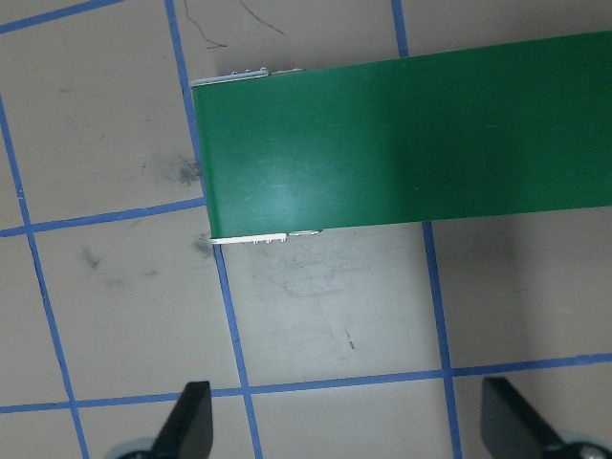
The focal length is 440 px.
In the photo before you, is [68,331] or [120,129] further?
[68,331]

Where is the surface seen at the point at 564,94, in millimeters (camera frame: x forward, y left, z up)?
(387, -224, 118)

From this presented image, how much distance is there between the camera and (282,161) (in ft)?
1.407

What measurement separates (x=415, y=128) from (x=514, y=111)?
8.8cm

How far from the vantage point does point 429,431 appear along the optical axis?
1.699ft

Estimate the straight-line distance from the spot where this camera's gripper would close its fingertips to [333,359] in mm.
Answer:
375

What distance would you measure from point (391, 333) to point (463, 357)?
8.4 cm

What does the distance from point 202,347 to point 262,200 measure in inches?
8.82

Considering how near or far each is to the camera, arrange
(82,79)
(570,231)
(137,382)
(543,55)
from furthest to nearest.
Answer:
(137,382) > (82,79) > (570,231) > (543,55)

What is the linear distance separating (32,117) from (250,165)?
0.307 metres

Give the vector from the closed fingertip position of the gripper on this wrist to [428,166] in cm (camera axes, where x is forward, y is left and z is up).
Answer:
(24.9, -9.8, 11.6)

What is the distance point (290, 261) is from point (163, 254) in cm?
15.7

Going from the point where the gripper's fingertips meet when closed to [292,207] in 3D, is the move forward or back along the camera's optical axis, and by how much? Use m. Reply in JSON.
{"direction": "forward", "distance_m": 0.271}

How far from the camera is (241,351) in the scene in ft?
1.768

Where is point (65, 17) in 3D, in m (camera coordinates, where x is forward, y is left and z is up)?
(0.514, 0.286, 0.247)

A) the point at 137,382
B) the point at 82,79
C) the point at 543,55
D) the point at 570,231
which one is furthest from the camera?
the point at 137,382

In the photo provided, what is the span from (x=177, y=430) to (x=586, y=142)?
1.352 ft

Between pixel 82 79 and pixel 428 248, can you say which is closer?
pixel 428 248

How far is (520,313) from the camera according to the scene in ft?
1.587

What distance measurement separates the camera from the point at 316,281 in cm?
51.3

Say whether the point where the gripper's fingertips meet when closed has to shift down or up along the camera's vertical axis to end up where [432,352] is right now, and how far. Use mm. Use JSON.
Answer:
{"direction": "down", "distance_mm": 82}

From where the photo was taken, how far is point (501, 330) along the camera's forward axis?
48.9 cm

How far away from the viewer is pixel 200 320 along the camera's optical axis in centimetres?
54.1

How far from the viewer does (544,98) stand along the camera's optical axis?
390 millimetres

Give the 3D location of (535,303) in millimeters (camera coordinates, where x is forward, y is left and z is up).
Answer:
(480, -245, -81)

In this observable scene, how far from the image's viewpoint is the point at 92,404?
581 mm

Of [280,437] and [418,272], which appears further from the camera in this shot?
[280,437]
